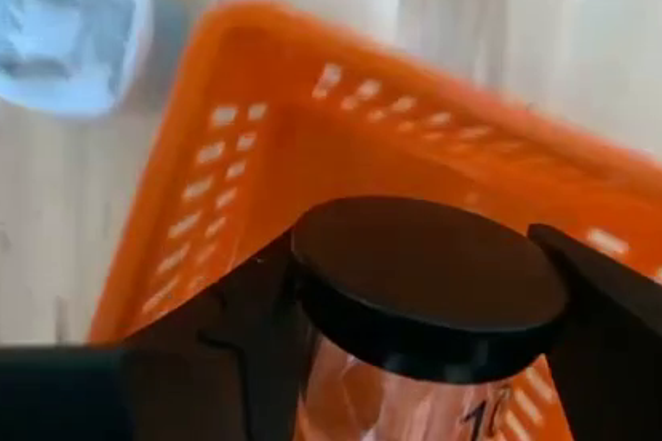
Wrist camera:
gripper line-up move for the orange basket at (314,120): left 26mm and up 17mm
